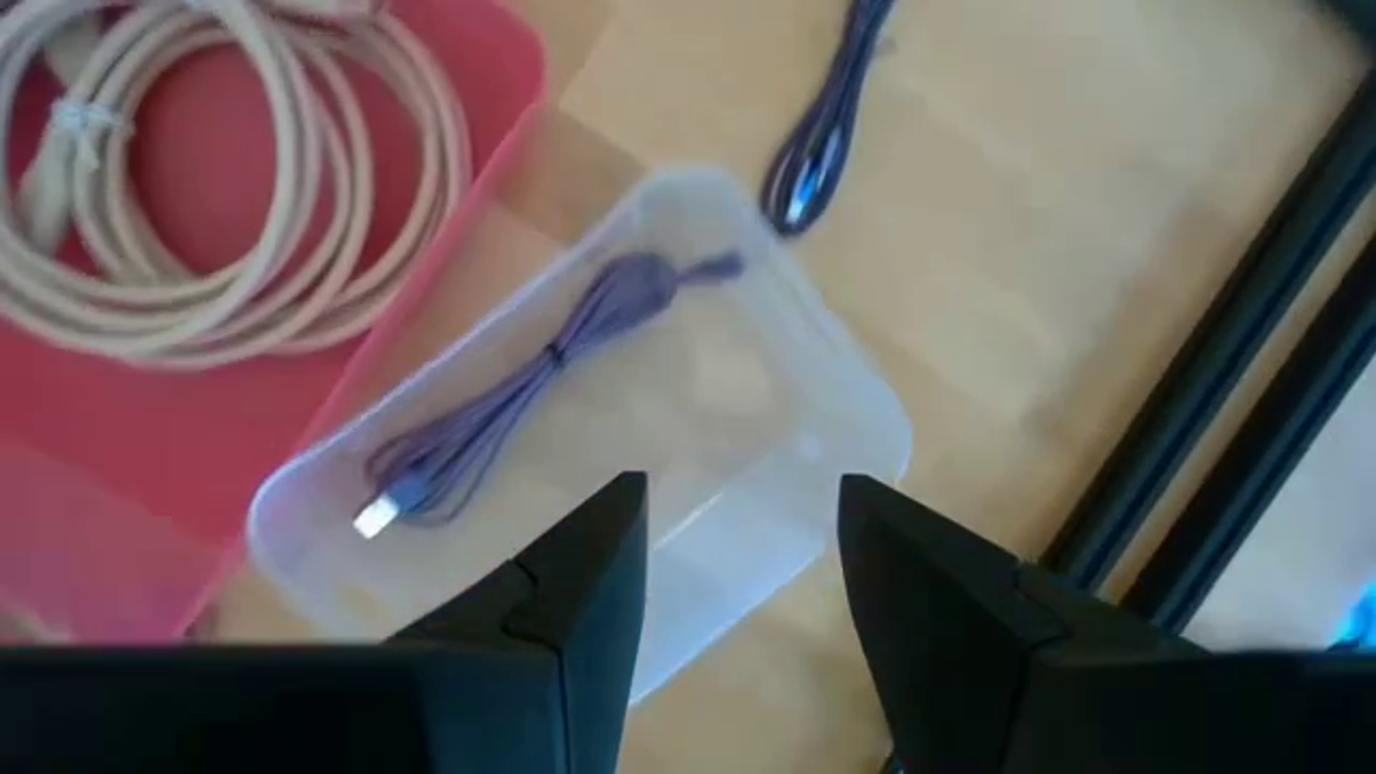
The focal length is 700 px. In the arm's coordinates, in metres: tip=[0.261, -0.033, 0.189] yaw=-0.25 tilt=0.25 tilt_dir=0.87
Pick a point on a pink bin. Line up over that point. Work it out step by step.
Pink bin: at (140, 450)
Going straight down, the gripper lands at: (658, 363)
Gap right in the image ≈ -0.215 m
Gap up in the image ≈ -0.034 m
Image right, in the arm's axes = (cos(yaw), sin(yaw)) = (cos(-0.25), sin(-0.25)) = (0.969, -0.247)
Image up, in the arm's axes = (-sin(yaw), cos(yaw)) = (0.247, 0.969)
Move = gap right × image right + gap up × image up = -0.215 × (0.969, -0.247) + (-0.034) × (0.247, 0.969) = (-0.217, 0.020) m
Goal = tip + move = (0.261, -0.033) + (-0.217, 0.020) = (0.044, -0.013) m
Distance to move = √((-0.217)² + 0.020²) = 0.218 m
Already lined up (within 0.02 m)? 0.218 ≥ 0.02, so no
